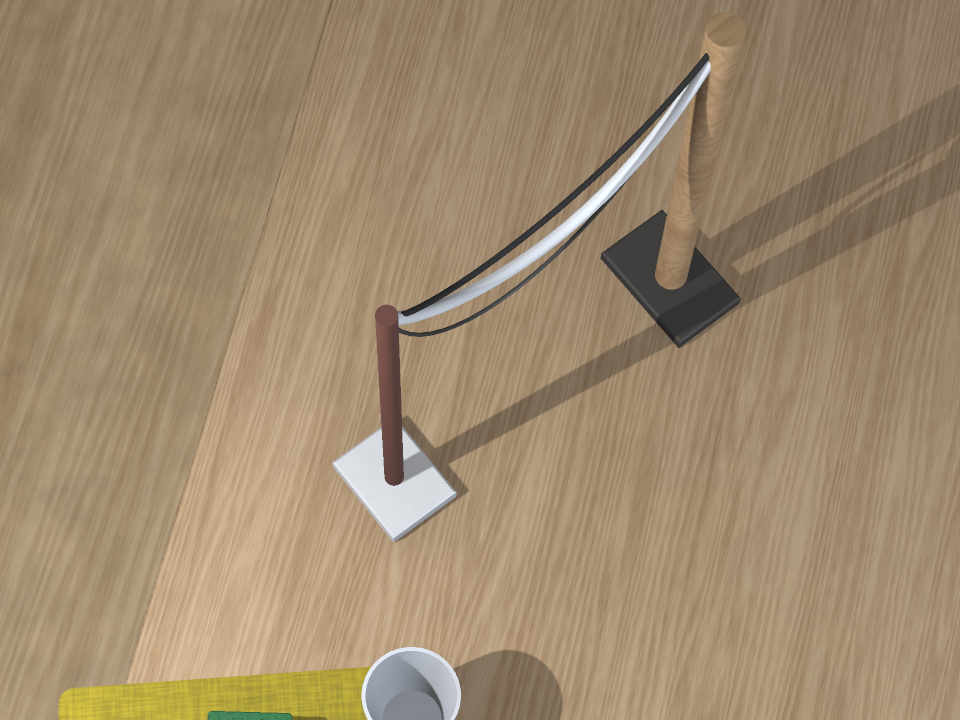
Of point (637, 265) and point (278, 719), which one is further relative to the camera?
point (637, 265)

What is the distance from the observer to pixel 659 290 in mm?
2078

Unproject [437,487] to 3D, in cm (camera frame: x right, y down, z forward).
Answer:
(-3.5, 10.4, 201.0)

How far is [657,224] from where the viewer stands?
6.890 ft

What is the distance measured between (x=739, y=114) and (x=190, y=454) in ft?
3.177

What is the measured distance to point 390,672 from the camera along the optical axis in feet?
6.274

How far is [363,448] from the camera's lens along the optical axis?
6.632 ft

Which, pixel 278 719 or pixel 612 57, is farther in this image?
pixel 612 57

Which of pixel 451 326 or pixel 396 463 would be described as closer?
pixel 451 326

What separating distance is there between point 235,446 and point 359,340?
138 mm

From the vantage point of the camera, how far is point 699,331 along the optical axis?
6.804 feet

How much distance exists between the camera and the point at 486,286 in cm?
177.7

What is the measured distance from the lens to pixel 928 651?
198.2 cm

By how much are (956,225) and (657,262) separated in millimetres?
271

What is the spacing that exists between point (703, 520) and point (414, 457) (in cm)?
24.2

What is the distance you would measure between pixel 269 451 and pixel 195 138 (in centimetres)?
106.4

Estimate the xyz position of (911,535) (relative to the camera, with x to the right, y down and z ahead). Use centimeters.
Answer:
(35.3, 14.3, 201.8)

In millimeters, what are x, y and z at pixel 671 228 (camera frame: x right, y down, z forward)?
(153, -105, 1974)

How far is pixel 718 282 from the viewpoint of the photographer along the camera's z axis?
2081 mm

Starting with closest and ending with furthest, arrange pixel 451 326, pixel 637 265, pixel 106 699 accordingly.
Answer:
pixel 451 326, pixel 106 699, pixel 637 265

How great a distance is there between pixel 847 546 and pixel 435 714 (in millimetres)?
364

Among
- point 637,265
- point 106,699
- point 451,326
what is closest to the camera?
point 451,326

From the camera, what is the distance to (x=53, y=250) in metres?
2.967
